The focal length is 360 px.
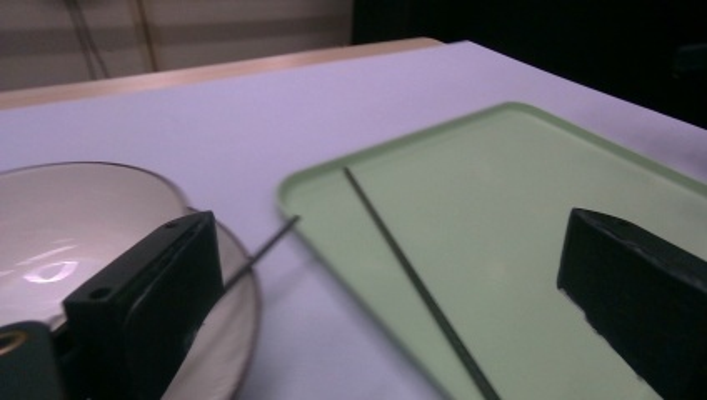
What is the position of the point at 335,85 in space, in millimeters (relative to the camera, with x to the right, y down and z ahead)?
(-23, -150, 473)

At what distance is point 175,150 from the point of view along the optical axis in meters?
0.32

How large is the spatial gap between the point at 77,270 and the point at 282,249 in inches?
4.43

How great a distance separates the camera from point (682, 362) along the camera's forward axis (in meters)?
0.06

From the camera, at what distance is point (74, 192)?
0.18 m

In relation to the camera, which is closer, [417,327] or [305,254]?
[417,327]

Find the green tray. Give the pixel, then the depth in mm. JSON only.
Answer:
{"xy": [534, 182], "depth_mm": 347}

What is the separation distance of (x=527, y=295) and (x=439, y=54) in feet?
1.66

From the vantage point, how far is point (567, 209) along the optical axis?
0.32 m

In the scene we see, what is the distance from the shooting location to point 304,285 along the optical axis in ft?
0.74

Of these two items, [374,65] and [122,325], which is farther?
[374,65]

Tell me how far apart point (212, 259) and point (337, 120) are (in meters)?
0.33

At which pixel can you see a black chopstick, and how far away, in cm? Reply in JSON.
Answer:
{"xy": [417, 282], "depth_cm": 23.6}

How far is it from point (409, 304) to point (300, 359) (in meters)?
0.07

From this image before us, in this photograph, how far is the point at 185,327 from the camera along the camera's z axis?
0.244ft

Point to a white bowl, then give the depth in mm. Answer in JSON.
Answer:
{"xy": [67, 217], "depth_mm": 180}

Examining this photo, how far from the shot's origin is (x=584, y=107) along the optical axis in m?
0.51

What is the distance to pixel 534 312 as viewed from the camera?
0.23 meters

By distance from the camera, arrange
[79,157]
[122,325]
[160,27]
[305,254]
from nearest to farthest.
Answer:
[122,325], [305,254], [79,157], [160,27]

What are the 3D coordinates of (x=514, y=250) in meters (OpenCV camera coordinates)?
(0.121, 0.038, 0.271)
